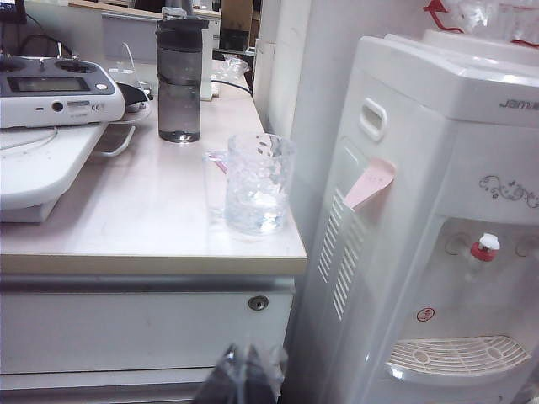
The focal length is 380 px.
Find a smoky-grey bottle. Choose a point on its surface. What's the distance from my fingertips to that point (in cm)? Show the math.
Where the fingertips would meet: at (239, 356), depth ≈ 9.5 cm
Smoky-grey bottle: at (179, 80), depth ≈ 61.1 cm
Forward = object depth − fingertip depth = 61.1 − 9.5 = 51.6 cm
Right of the fingertips ≈ -14.5 cm
Down from the fingertips ≈ -23.4 cm
Distance = √(forward² + right² + down²) = √(51.6² + (-14.5)² + (-23.4)²) = 58.5 cm
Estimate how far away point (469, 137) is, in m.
0.371
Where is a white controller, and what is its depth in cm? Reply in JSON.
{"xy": [55, 88], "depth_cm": 47.6}
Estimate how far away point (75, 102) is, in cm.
47.5
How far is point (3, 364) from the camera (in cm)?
44.5
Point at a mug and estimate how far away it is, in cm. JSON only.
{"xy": [257, 186], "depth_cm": 42.4}
